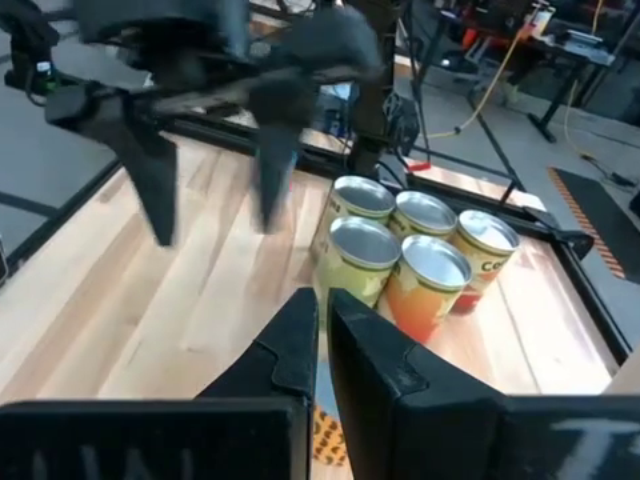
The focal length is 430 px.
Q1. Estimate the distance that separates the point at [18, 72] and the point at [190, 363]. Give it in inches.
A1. 26.0 in

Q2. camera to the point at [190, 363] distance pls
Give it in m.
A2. 0.404 m

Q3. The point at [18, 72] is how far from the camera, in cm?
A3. 72.0 cm

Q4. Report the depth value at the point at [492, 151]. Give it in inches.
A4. 139.4 in

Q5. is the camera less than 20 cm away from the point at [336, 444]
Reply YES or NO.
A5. NO

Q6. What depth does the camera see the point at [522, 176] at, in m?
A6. 3.293 m

